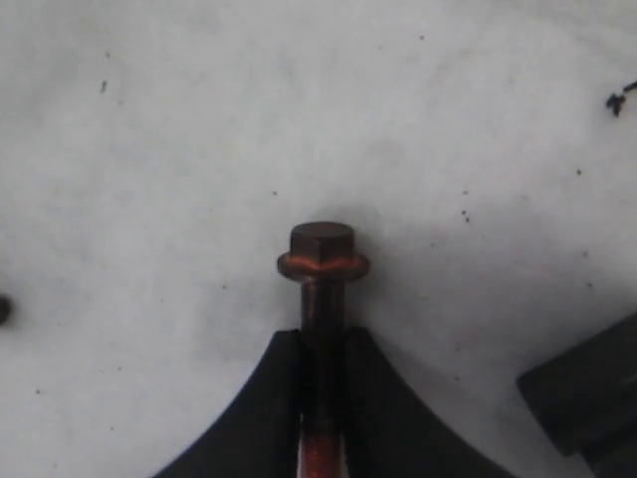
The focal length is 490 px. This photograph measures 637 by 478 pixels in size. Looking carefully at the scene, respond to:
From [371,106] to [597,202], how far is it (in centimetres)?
5.3

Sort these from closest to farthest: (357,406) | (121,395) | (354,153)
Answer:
1. (357,406)
2. (354,153)
3. (121,395)

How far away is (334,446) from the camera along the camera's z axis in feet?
0.36

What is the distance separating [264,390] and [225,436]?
0.044ft

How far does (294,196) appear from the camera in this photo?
4.54 inches

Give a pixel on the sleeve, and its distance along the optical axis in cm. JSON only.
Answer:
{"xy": [587, 399], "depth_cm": 9.8}

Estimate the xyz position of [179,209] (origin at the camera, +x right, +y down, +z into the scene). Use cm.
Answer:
(-3.6, -0.2, 12.0)

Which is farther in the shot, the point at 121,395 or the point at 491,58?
the point at 121,395

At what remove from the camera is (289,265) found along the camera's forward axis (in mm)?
103

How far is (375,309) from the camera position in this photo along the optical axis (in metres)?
0.12

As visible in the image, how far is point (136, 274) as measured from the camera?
0.12 meters

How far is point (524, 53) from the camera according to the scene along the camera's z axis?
0.336ft

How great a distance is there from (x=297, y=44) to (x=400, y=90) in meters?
0.03

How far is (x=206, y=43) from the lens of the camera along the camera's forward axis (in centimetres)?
11.2

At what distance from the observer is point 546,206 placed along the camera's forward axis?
0.352ft

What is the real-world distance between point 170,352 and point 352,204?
6.2 cm

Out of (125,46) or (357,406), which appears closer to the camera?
(357,406)

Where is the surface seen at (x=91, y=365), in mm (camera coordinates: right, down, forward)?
(-62, 40, 132)

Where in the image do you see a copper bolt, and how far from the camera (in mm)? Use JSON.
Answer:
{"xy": [320, 261], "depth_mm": 99}
